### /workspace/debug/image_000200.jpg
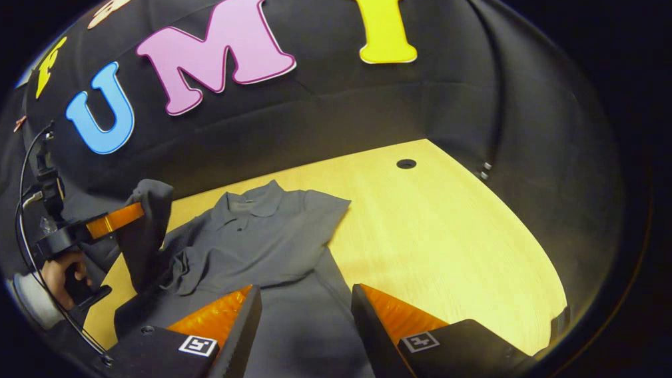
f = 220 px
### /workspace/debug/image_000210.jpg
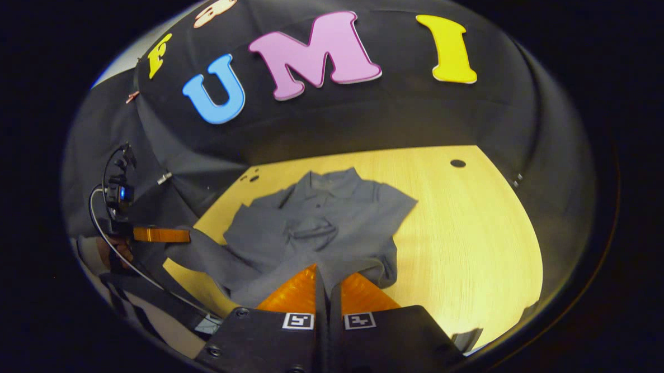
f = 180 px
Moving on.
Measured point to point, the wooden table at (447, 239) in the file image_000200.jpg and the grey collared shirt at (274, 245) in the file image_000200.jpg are 0.315 m apart.
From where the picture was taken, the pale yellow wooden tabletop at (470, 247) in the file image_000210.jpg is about 0.261 m away.
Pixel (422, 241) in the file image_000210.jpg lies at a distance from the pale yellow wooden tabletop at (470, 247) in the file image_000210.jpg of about 0.112 m.
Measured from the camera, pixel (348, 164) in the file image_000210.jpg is 0.664 m away.
